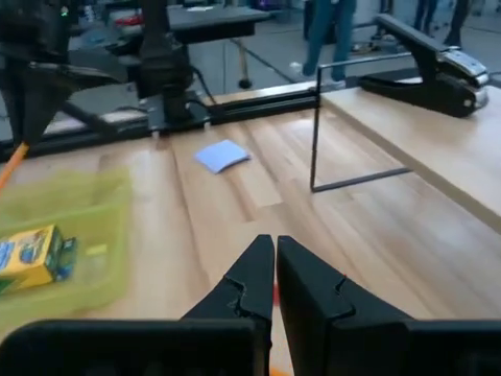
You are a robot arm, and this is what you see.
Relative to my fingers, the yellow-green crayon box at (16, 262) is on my left.
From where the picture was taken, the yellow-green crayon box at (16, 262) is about 364 mm away.
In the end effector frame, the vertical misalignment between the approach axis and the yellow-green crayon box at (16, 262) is 144 mm down.
